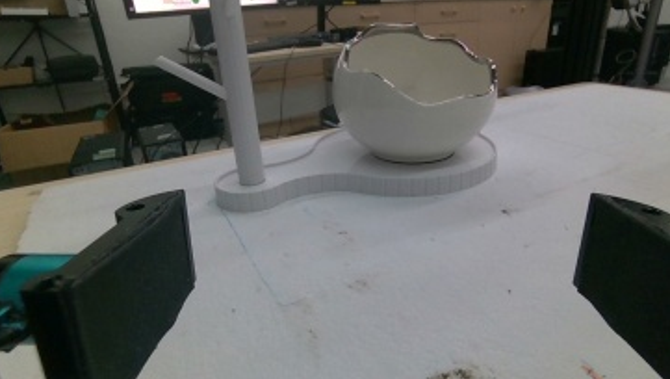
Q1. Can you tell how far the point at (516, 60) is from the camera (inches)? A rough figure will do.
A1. 123 in

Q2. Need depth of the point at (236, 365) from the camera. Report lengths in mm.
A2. 174 mm

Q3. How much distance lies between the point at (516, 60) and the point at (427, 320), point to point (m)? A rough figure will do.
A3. 3.41 m

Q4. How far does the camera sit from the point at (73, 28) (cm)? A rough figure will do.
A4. 264 cm

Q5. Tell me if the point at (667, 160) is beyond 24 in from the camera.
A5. No

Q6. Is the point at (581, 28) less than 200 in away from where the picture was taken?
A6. Yes

